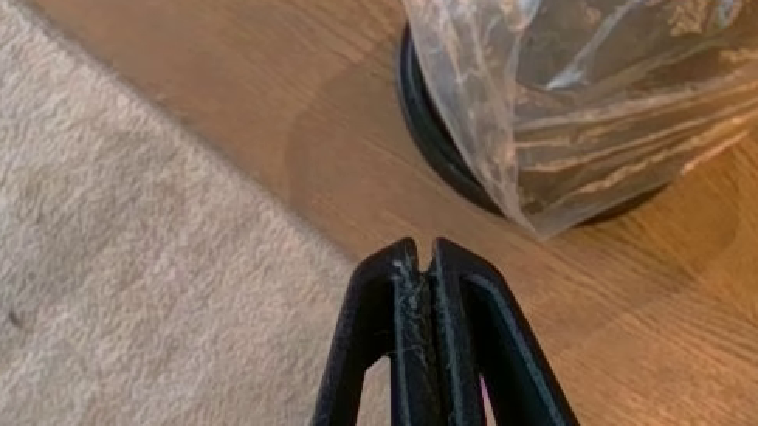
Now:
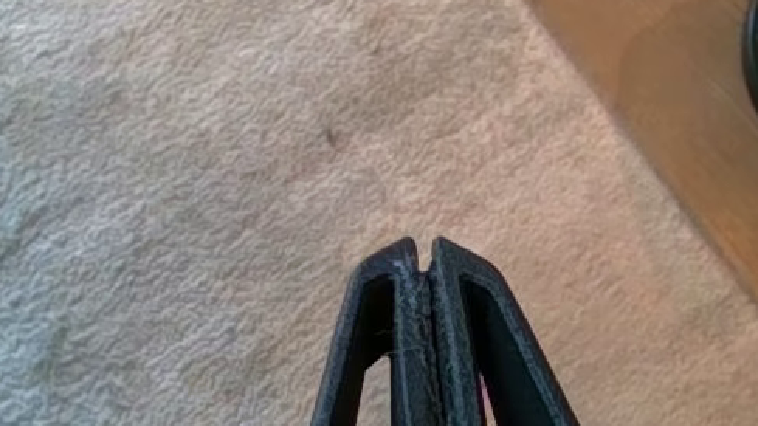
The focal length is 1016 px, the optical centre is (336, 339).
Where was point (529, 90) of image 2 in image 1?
[201, 213]
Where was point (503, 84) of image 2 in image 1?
[173, 215]
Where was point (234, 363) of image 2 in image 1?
out of view
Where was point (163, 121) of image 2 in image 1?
out of view
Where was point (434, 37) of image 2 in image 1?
[94, 188]
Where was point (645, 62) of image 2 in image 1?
[310, 149]
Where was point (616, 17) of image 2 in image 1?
[270, 112]
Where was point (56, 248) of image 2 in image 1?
out of view
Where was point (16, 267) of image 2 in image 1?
out of view
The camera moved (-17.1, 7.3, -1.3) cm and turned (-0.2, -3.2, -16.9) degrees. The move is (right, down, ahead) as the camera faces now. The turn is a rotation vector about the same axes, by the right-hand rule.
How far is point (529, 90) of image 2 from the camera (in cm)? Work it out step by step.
In image 1: (201, 213)
Lens distortion: small
Without the rotation = (201, 213) rotated by (0.2, 3.2, 16.9) degrees = (300, 185)
Parallax in x = 300 - 529 = -229 px
Pixels from centre = 300 - 336 = -36 px
Depth = (focal length · move right - pixels from centre · move ahead) / parallax = (1016 · (-17.1) - (-36) · (-1.3)) / (-229) = (-17373.6 - 46.8) / (-229) = -17420.4 / (-229) = 76.1 cm
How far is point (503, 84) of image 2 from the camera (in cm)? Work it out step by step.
In image 1: (173, 215)
Lens distortion: small
Without the rotation = (173, 215) rotated by (0.2, 3.2, 16.9) degrees = (273, 179)
Parallax in x = 273 - 503 = -230 px
Pixels from centre = 273 - 336 = -63 px
Depth = (focal length · move right - pixels from centre · move ahead) / parallax = (1016 · (-17.1) - (-63) · (-1.3)) / (-230) = (-17373.6 - 81.9) / (-230) = -17455.5 / (-230) = 75.9 cm
